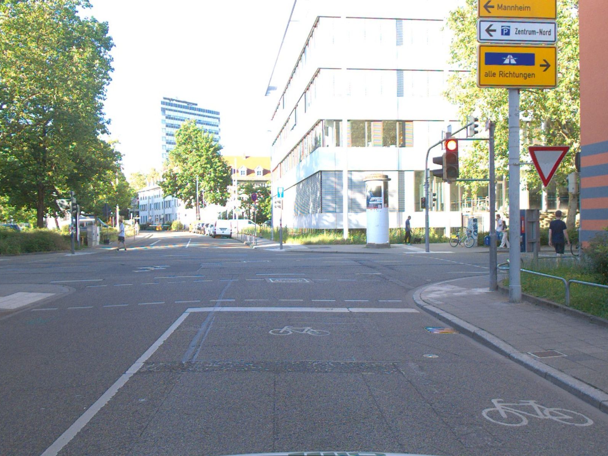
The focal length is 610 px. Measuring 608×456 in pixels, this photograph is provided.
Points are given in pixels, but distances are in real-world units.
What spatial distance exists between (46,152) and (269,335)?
39.8m

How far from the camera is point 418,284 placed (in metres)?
15.9

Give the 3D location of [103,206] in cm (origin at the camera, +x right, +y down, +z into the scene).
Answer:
(-1816, -185, 5575)

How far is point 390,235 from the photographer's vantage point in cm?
3659

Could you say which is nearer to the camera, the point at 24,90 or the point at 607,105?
the point at 607,105

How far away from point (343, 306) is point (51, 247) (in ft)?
94.6

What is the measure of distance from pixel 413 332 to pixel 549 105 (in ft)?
96.7

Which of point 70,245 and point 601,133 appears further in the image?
point 70,245

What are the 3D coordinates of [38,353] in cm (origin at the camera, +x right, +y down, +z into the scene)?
(-343, 155, 793)

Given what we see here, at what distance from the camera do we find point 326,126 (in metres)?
51.5

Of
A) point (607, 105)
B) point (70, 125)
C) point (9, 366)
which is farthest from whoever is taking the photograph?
point (70, 125)

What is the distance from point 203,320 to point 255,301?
2.41 m

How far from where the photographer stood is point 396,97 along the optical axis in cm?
4769

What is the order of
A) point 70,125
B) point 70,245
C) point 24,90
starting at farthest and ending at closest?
point 70,245
point 70,125
point 24,90

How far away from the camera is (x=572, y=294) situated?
10.5 m

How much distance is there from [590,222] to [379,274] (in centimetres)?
606

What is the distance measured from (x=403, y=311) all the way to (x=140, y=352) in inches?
205

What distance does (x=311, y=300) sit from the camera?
1255cm

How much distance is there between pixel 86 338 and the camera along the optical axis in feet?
28.8

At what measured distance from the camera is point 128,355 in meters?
7.41

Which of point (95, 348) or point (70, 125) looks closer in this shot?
point (95, 348)

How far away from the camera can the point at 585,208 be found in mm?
17203

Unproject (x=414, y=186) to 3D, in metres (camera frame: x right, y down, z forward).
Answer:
(10.23, -3.63, 56.71)
